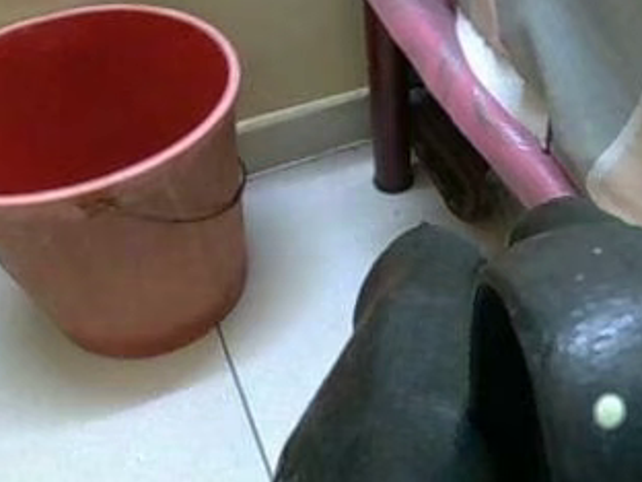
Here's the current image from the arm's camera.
proximity winner the spot at pixel 626,345 vs the spot at pixel 215,293 - The spot at pixel 626,345
the spot at pixel 5,223 depth - 74 centimeters
the spot at pixel 533,122 z-depth - 60 centimeters
the spot at pixel 21,48 depth - 85 centimeters
camera depth of the spot at pixel 188,174 - 76 centimeters
camera range to the spot at pixel 208,439 - 86 centimeters
real distance the spot at pixel 626,345 to the spot at pixel 5,223 - 73 centimeters
